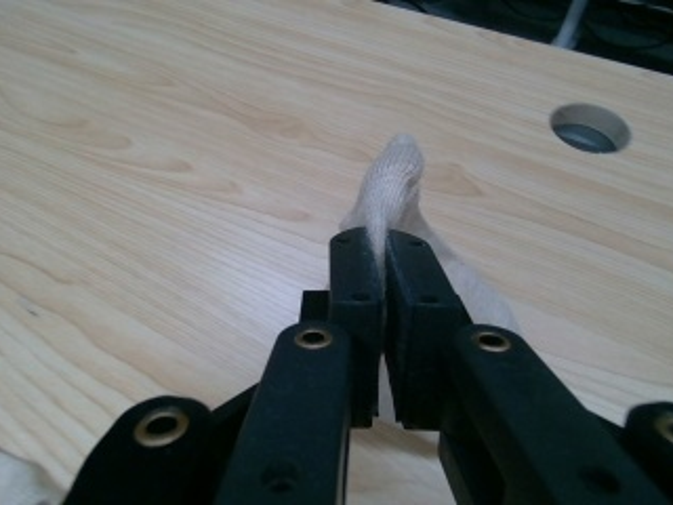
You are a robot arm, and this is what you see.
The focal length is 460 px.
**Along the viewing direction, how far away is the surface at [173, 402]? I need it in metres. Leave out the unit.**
0.063

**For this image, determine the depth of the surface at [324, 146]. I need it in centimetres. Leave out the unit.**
28.9

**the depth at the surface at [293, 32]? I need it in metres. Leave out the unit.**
0.367

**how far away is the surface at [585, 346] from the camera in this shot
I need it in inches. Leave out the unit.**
8.2

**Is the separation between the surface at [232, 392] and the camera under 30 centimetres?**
yes

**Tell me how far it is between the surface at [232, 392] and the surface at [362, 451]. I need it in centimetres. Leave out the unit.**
6.1

